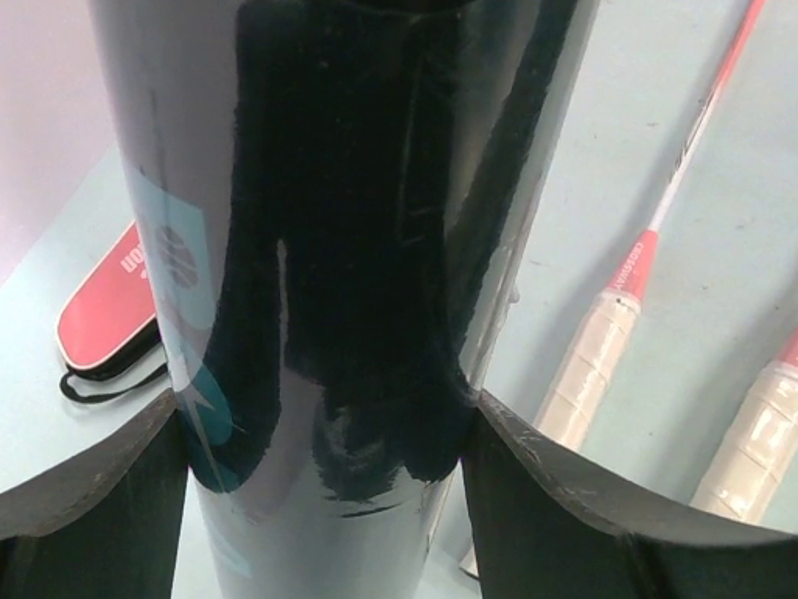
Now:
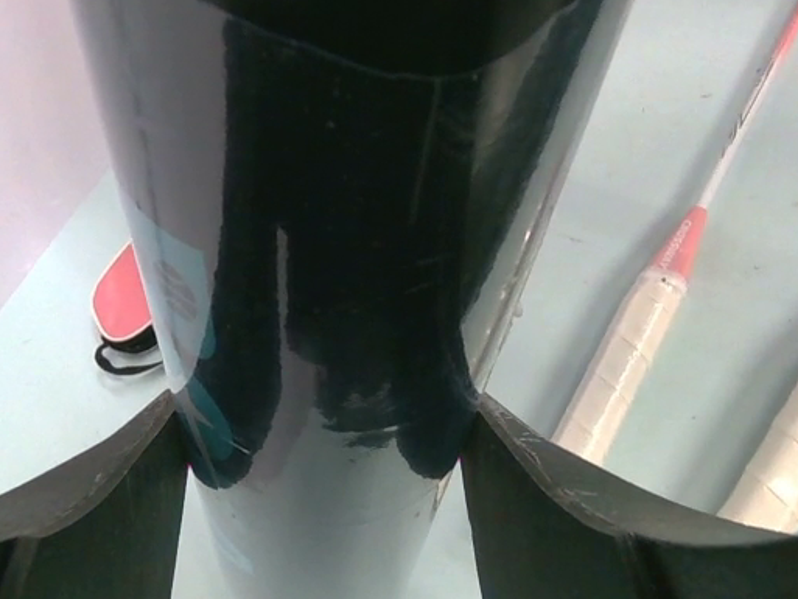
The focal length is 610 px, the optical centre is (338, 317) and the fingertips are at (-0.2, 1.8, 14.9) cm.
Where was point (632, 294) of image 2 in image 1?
[589, 315]
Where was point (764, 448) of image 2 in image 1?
[717, 462]
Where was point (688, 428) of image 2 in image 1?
[645, 444]
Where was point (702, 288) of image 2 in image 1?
[654, 308]
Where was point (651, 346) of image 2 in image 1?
[608, 365]
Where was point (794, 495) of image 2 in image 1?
[745, 507]
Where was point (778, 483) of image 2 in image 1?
[731, 495]
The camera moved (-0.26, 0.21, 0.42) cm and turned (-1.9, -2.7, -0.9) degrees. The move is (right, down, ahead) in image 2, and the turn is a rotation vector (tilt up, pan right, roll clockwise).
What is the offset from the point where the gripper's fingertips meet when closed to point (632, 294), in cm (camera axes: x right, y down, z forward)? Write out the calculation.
Same point in image 1: (589, 315)
Lens distortion: small
Corrected for the turn = (589, 315) rotated by (1.9, 2.7, 0.9) degrees = (624, 299)
Disparity in x = 624 - 632 = -8 px, too small to triangulate
Estimated depth ≈ 31.5 cm
Right of the camera = (x - centre x) * depth / focal length = (632 - 338) * 31.5 / 610 = 15.2 cm
Down from the camera = (y - centre y) * depth / focal length = (294 - 317) * 31.5 / 610 = -1.2 cm
Offset = (right, down, depth) - fingertips = (15.2, -1.2, 31.5) - (-0.2, 1.8, 14.9) = (15.4, -3.0, 16.6) cm
Between the fingers? no
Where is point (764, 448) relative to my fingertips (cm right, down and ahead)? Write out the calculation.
Same point in image 1: (717, 462)
Lens distortion: small, but the point shifts too little to triangulate reliably
Estimated depth ≈ 26.5 cm
Right of the camera ≈ 18.8 cm
Down from the camera ≈ 5.8 cm
Offset = (right, down, depth) - fingertips = (18.8, 5.8, 26.5) - (-0.2, 1.8, 14.9) = (19.0, 4.0, 11.6) cm
Between the fingers? no
